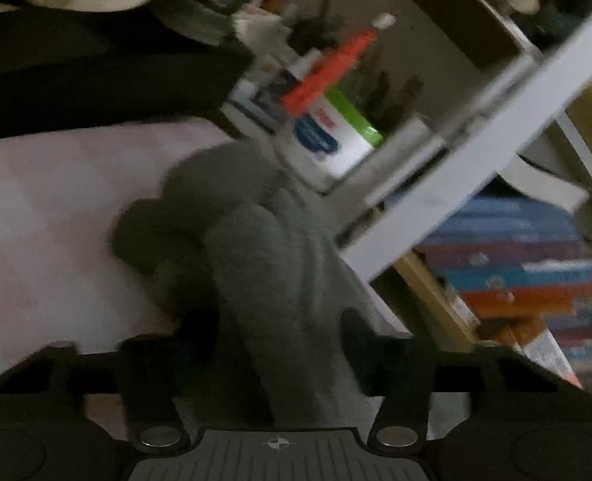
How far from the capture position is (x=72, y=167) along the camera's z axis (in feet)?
0.56

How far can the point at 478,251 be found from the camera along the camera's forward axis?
0.45m

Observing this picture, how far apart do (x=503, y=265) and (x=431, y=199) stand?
0.17 meters

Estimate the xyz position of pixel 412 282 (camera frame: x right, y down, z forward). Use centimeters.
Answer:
(12.2, 4.5, 41.3)

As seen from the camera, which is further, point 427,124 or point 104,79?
point 427,124

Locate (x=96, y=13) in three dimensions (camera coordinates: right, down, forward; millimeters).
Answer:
(-127, -145, 206)

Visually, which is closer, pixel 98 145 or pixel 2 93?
pixel 2 93

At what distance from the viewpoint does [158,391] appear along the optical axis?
7.3 centimetres

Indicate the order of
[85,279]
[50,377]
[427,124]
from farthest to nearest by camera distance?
[427,124] > [85,279] > [50,377]

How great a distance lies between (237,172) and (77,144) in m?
0.10

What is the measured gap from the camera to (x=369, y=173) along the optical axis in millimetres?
441

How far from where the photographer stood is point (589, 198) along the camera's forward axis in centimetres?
50.9

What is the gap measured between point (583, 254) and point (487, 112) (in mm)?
234

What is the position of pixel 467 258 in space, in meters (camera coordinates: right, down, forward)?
(0.205, 0.023, 0.454)

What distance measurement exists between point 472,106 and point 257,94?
253 mm

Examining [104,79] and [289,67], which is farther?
[289,67]

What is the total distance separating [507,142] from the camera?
328mm

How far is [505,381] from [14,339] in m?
0.14

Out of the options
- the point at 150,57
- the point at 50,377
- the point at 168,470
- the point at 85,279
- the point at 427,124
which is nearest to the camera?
the point at 168,470

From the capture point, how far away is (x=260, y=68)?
48.9 cm

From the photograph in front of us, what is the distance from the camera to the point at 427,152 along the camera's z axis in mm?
411

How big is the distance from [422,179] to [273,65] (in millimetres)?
259

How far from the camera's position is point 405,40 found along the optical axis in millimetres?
582
